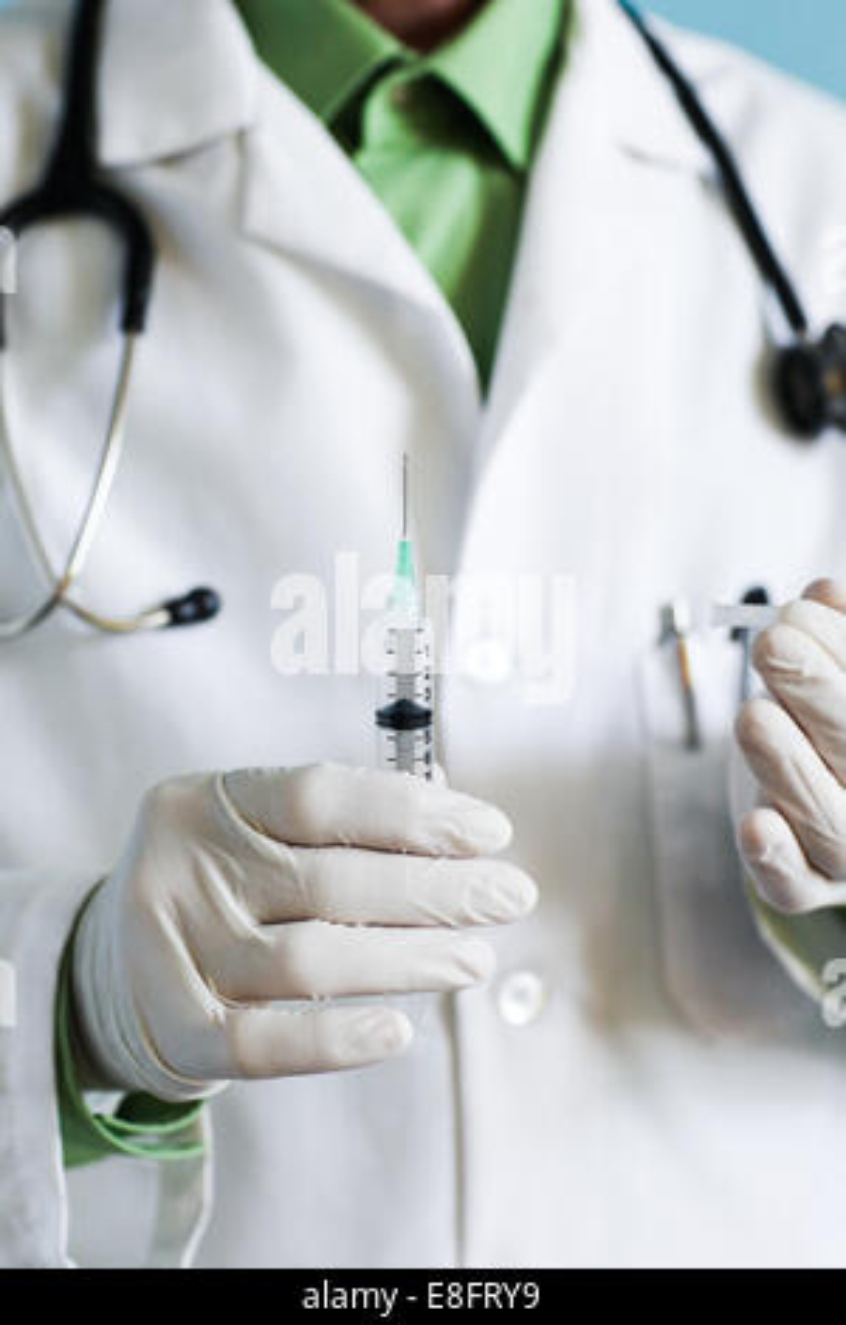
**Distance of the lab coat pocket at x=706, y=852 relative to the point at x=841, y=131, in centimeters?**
Looks like 31.1 centimeters.

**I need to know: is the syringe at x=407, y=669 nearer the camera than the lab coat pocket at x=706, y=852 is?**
yes

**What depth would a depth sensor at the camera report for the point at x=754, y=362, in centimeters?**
Roughly 74.6 centimeters from the viewpoint.

